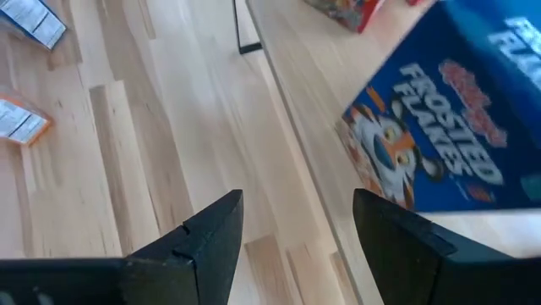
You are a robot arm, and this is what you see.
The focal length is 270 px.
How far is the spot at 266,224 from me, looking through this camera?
Maybe 0.325 metres.
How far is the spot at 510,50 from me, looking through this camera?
Maybe 0.081 metres.
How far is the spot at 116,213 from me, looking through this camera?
Maybe 0.318 metres.
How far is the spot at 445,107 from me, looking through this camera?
Maybe 0.102 metres.
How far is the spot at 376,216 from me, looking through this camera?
Maybe 0.084 metres.
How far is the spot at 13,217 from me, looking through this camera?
Maybe 0.311 metres.
